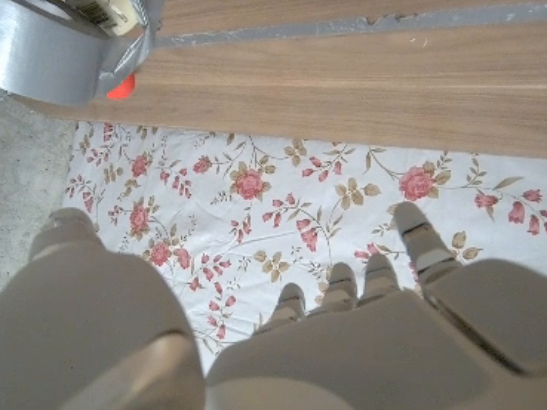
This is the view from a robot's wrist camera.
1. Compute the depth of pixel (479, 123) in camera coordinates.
444 mm
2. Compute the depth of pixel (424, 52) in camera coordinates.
347 mm
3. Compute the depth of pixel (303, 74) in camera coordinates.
423 mm
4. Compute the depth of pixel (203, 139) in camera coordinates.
711 mm
